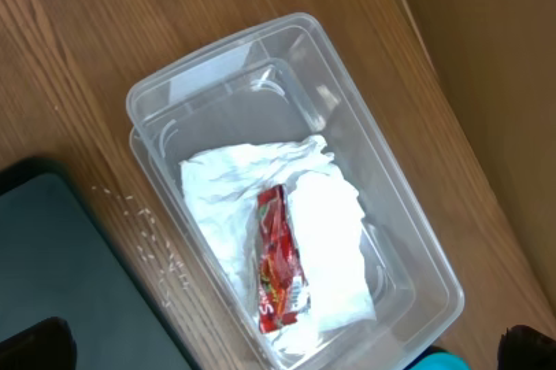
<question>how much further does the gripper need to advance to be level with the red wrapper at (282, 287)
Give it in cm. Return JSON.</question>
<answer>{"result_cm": 25.8}</answer>
